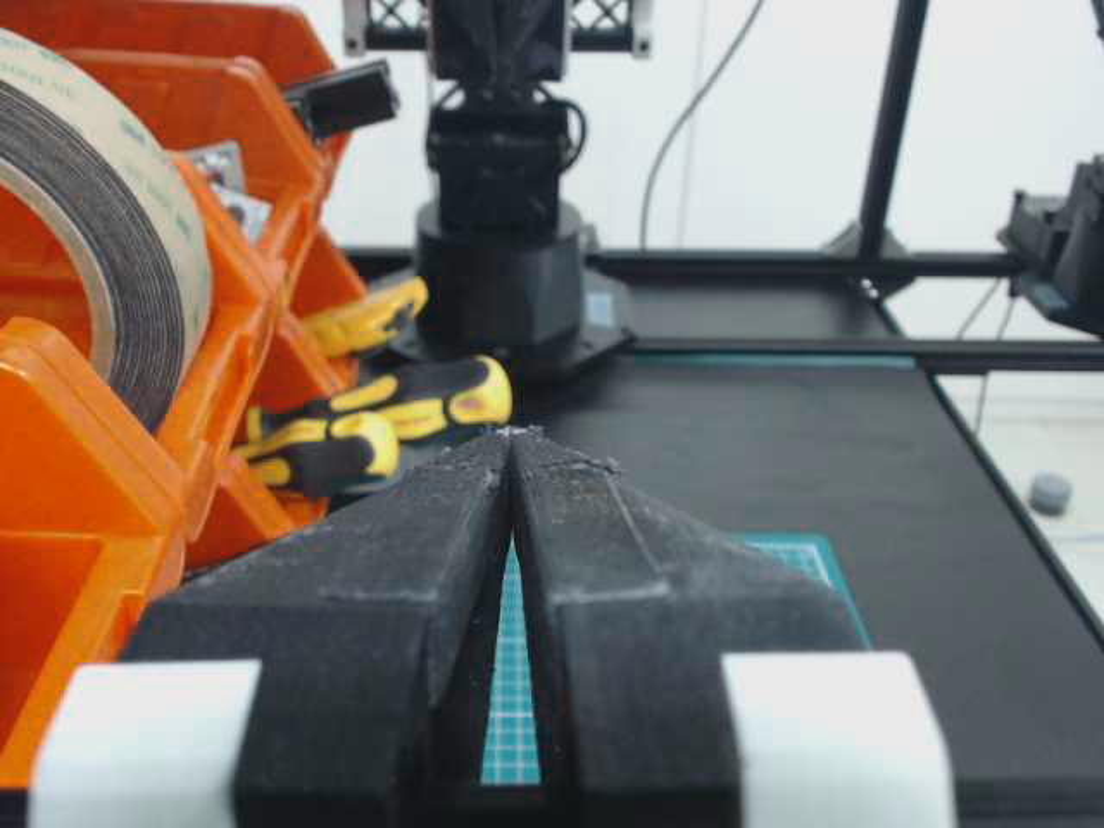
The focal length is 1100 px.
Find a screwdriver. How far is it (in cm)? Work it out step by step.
Pixel: (316, 457)
Opposite edges: (315, 419), (323, 495)
Size in the image = sqrt((323 - 315)**2 + (495 - 419)**2) = 76 px
True size ~ 3.6 cm
Distance from the camera = focal length * true size / size in the image = 1100 * 3.6 / 76 = 52.1 cm
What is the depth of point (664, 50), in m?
1.660
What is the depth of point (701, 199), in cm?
179.3
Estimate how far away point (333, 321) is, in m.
0.597
